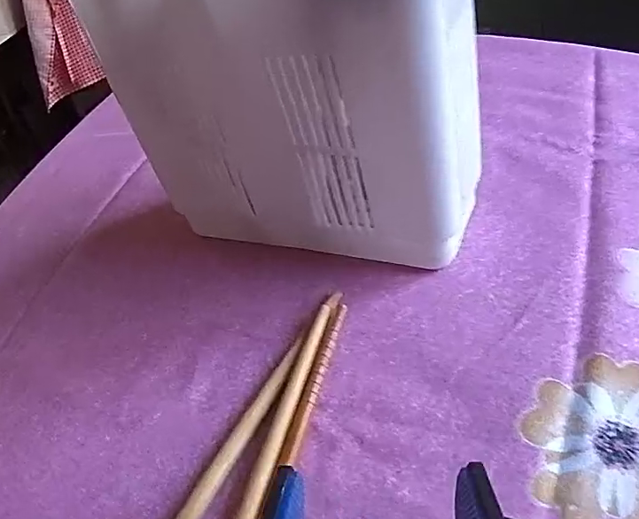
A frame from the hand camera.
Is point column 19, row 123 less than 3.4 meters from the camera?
Yes.

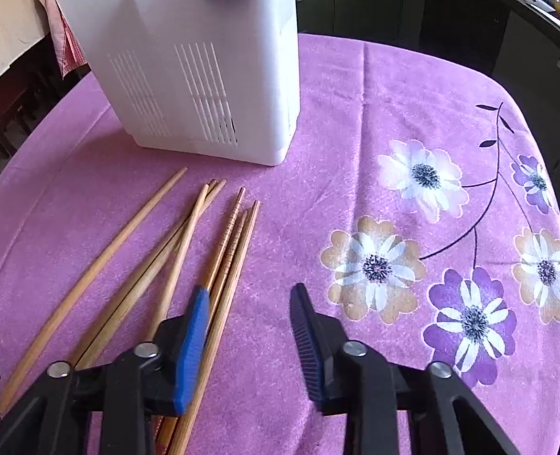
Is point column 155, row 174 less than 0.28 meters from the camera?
Yes.

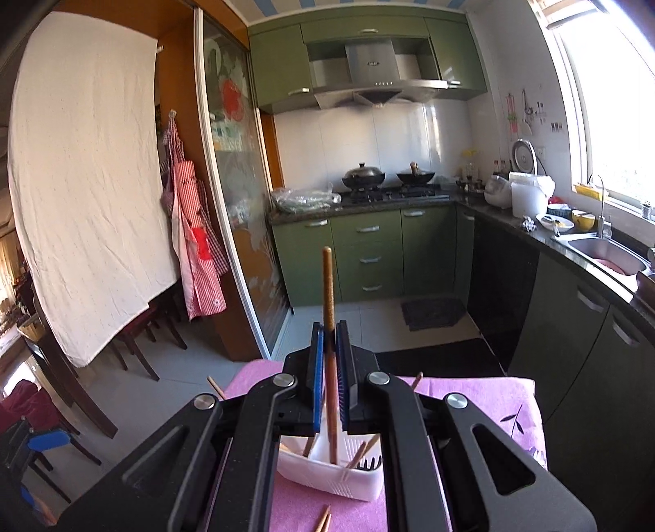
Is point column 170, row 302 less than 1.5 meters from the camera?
No.

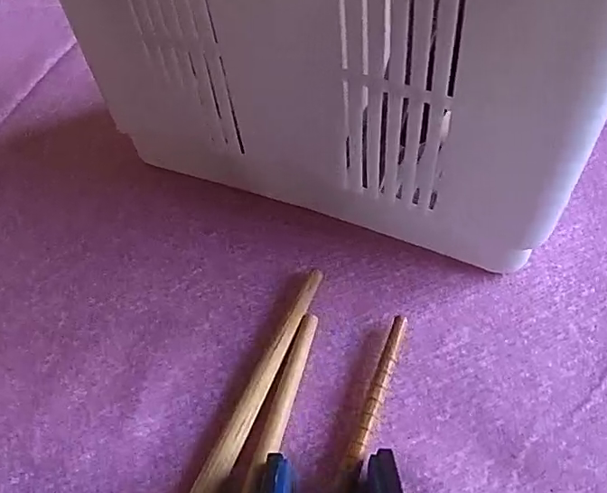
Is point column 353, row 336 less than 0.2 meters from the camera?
Yes.

